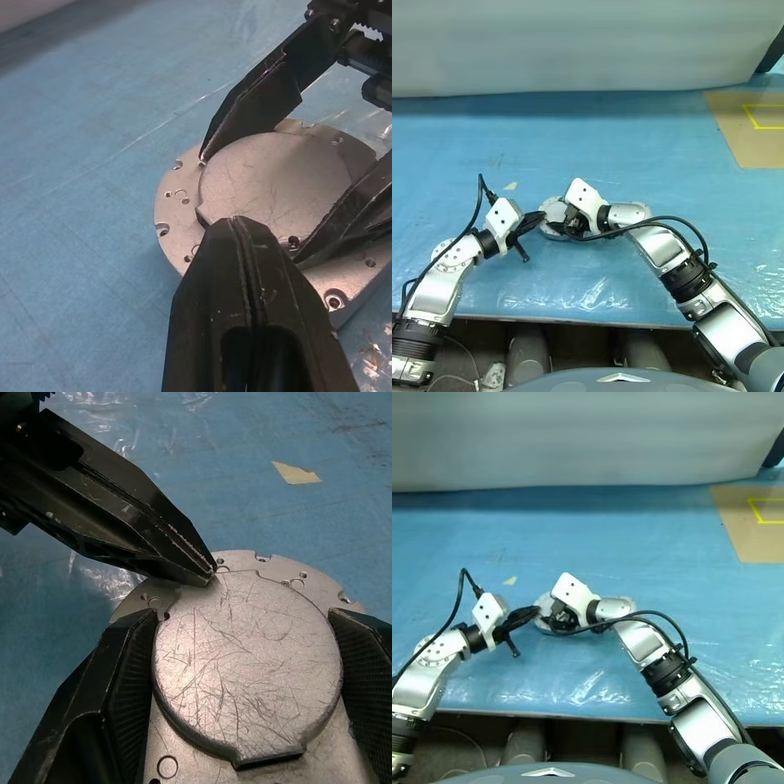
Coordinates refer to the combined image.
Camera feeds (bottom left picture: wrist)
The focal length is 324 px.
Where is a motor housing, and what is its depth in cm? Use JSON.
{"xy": [292, 568], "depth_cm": 11.8}
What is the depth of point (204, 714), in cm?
7.8
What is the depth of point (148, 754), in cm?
7.7
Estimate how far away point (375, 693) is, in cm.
7.4
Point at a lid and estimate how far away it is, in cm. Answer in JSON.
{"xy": [246, 662], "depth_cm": 8.8}
